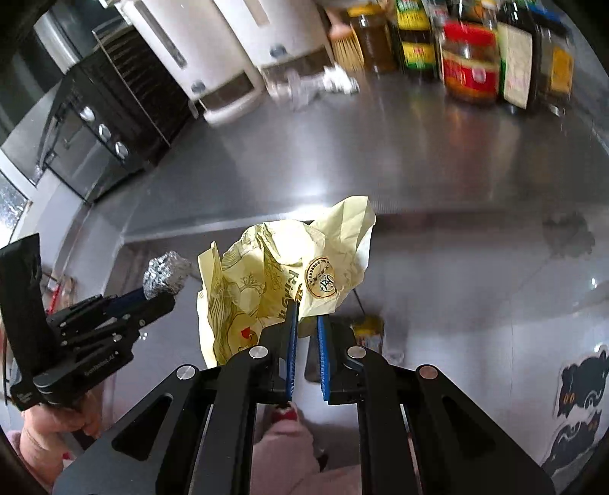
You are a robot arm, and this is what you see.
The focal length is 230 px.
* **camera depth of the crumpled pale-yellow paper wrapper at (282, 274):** 0.127 m
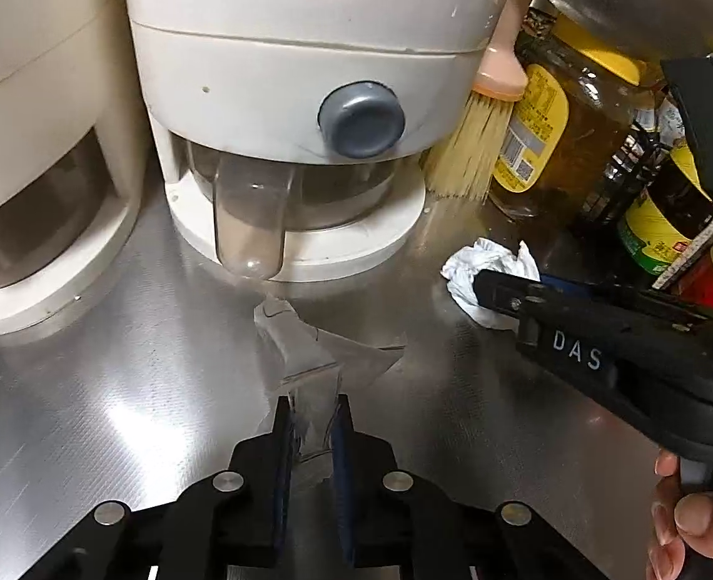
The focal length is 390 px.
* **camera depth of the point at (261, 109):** 0.106 m
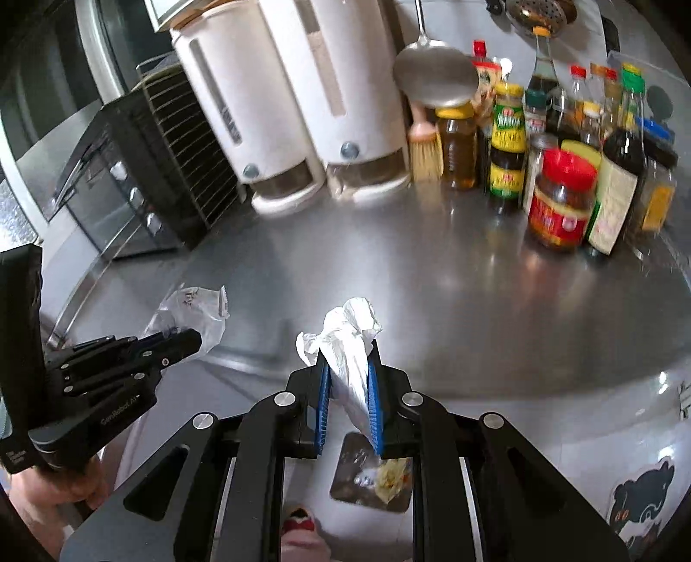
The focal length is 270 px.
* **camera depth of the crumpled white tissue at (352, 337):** 0.113 m
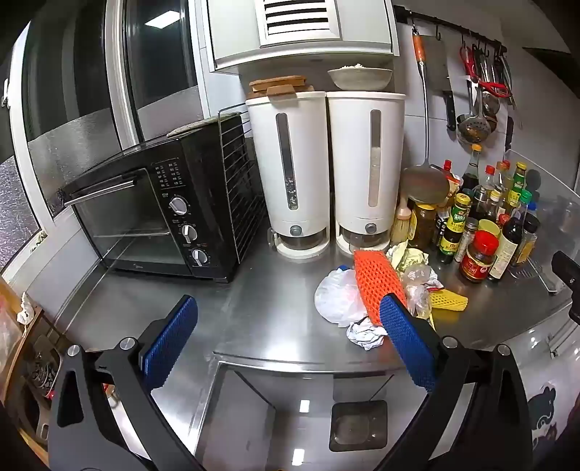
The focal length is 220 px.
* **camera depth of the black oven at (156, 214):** 0.429 m
